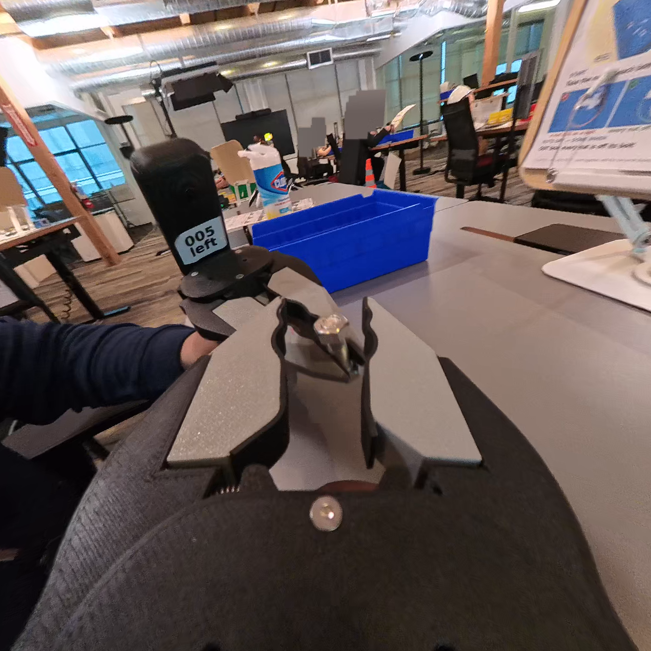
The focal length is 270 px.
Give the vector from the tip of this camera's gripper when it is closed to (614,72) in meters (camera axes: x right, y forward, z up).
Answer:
(0.275, 0.107, 0.226)

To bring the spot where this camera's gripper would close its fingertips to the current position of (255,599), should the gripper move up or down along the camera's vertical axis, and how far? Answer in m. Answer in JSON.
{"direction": "down", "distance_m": 0.055}

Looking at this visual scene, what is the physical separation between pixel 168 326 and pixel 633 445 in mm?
419

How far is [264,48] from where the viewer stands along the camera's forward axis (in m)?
4.89

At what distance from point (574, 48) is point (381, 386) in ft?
1.48

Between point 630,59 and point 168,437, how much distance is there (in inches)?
17.91

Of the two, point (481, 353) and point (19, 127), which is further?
point (19, 127)

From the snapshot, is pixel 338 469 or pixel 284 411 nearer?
pixel 284 411

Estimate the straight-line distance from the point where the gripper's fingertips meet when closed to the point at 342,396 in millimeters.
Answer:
146

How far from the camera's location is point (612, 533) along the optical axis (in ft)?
0.49

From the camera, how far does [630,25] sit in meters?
0.25

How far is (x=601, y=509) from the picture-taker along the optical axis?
0.16 metres

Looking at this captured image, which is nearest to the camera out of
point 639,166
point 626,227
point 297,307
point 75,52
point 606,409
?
point 297,307

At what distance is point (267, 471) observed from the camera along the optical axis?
2.34 inches

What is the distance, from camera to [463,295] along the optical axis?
0.37 meters

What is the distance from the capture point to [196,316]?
18.1 centimetres

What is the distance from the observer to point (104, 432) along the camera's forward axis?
138.2 centimetres

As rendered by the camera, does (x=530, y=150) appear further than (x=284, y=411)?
Yes

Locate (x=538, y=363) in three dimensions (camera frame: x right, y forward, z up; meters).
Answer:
(0.199, 0.256, -0.035)

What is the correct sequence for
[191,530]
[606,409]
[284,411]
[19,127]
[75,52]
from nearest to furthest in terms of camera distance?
[191,530] < [284,411] < [606,409] < [19,127] < [75,52]

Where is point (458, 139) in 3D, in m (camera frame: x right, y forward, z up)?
(1.206, 2.482, 1.690)

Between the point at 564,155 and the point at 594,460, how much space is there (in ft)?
1.04

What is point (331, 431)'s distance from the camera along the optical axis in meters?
0.24

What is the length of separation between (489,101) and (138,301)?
4.04 meters

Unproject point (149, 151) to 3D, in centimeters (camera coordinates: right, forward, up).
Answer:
(-10.4, 16.1, 10.2)

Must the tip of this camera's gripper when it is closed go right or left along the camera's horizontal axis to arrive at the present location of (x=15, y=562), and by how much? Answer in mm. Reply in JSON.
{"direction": "left", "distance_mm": 246}

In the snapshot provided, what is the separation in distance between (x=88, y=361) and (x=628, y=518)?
0.47 meters
